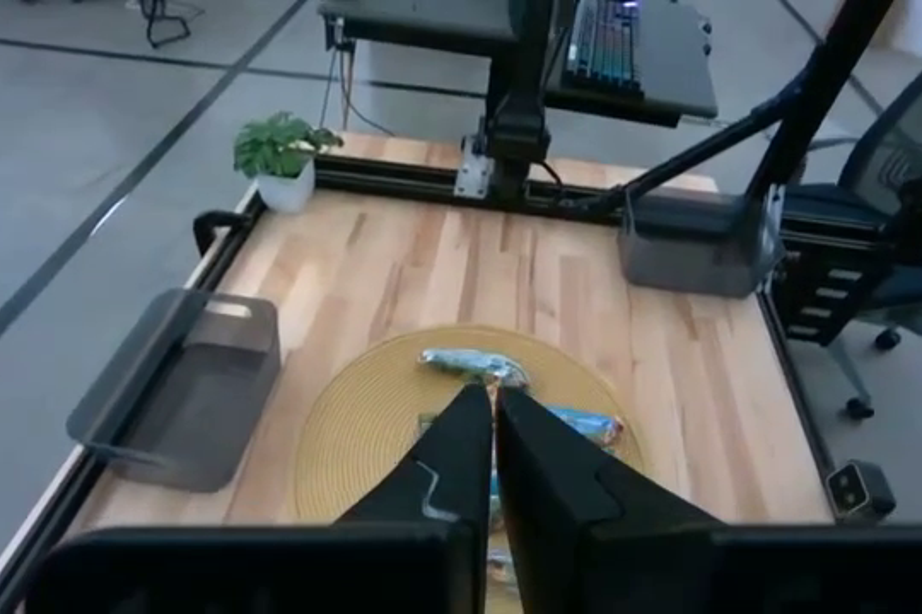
* **the translucent grey bin located at (166, 415) breadth:** 16cm.
